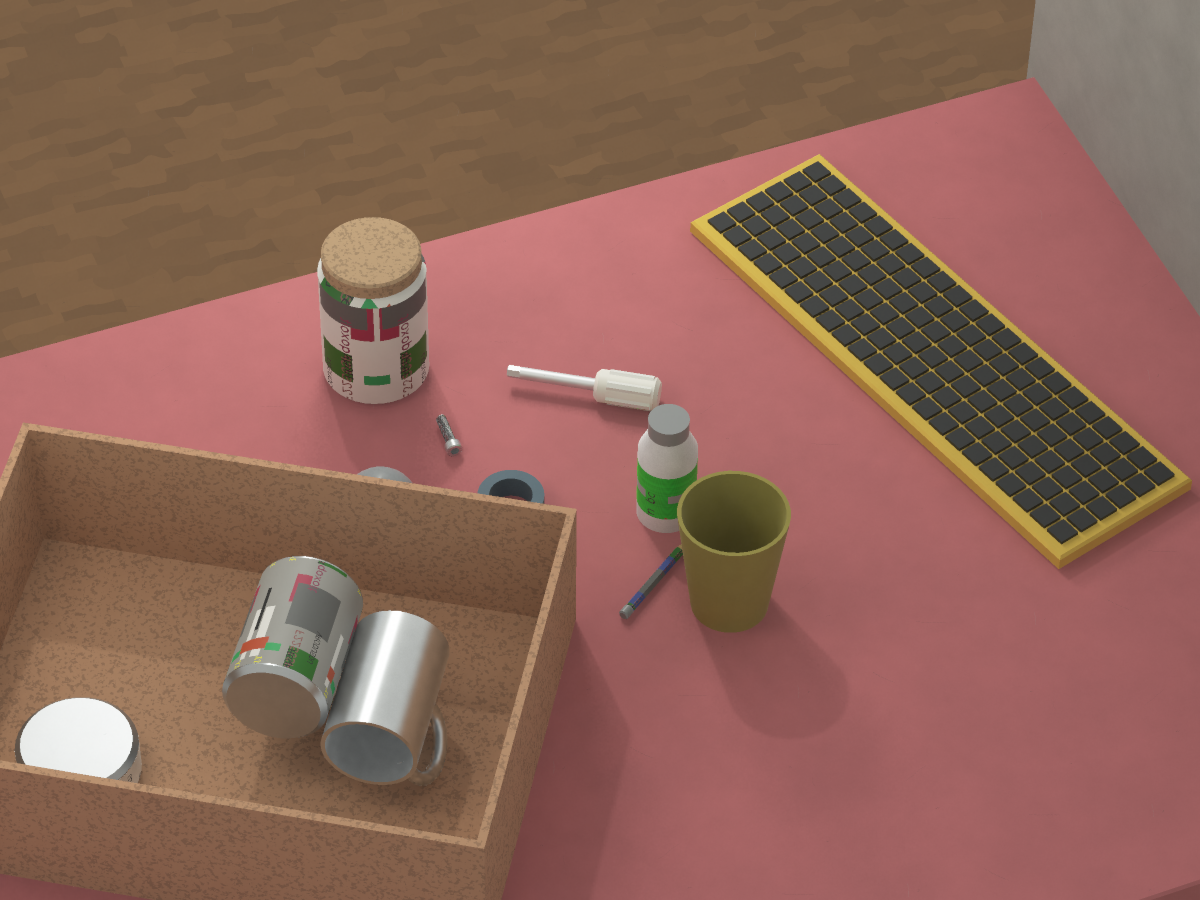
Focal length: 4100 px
The pencil — depth?
1: 1.1 m
2: 4.8 m
3: 3.0 m
4: 1.8 m
=> 3
